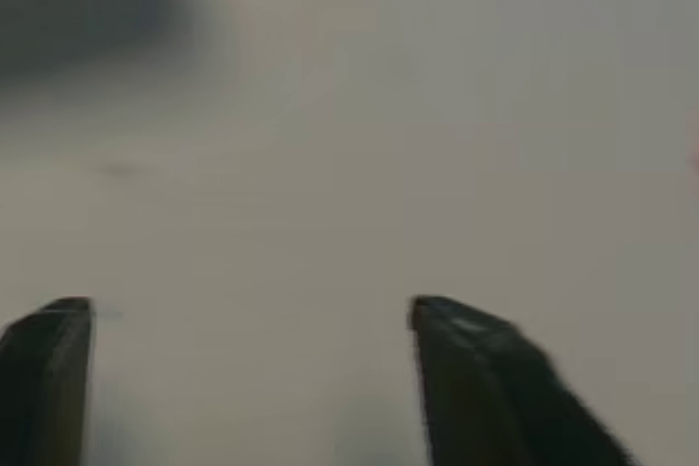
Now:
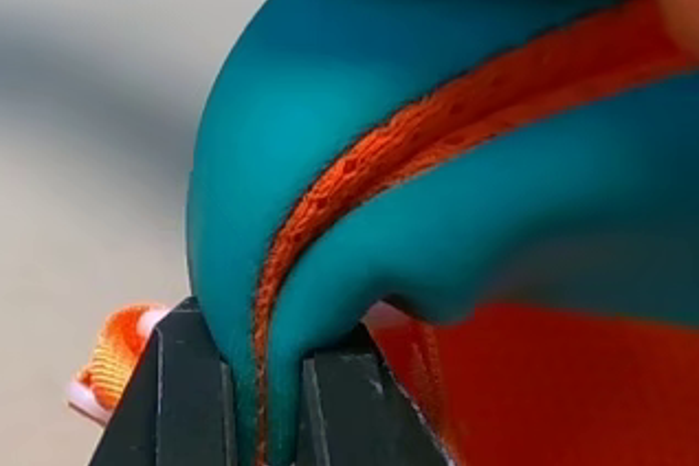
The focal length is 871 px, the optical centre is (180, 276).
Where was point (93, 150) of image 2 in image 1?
out of view
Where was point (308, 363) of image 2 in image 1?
moved
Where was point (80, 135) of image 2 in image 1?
out of view
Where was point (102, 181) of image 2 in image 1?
out of view
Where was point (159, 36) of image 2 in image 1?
out of view
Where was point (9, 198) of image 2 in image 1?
out of view
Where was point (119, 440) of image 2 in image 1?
on the gripper
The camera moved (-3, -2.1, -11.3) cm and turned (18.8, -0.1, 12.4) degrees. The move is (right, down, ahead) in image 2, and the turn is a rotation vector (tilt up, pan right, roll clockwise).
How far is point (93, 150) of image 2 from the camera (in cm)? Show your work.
Match in image 1: out of view, so can't triangulate
Estimated depth ~ 41.5 cm
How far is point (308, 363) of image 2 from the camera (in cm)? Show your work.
Match in image 1: it moved, so can't triangulate
Estimated depth ~ 10.7 cm
